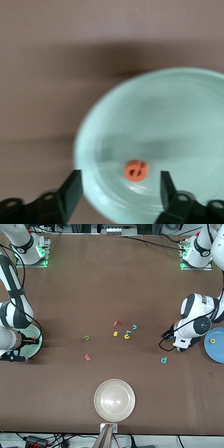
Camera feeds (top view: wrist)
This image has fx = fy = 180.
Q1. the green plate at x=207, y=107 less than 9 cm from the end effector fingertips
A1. no

